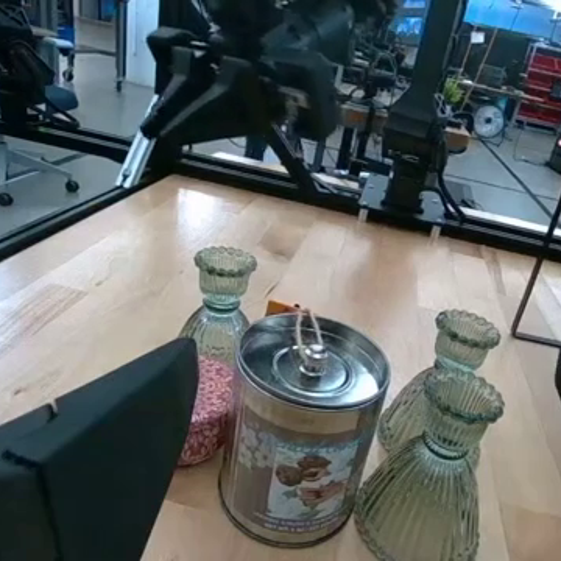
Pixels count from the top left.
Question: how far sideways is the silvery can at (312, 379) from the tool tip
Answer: Should be 21mm left.

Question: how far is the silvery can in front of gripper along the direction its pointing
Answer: Still 100mm.

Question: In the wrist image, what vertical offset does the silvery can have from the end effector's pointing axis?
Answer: About 65mm down.

